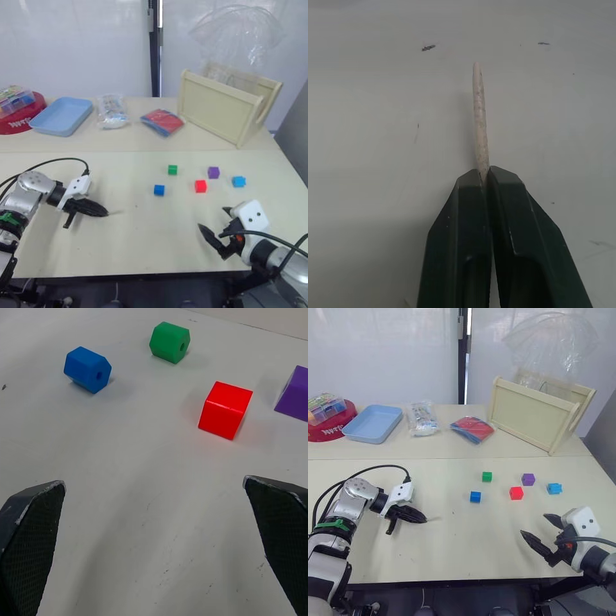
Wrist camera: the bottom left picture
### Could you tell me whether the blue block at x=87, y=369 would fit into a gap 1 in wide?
no

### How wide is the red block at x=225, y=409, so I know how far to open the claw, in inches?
1.1 in or so.

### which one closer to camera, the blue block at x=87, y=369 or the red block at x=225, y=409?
I'd say the red block.

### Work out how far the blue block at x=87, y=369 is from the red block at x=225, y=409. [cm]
About 11.2 cm, straight-line.

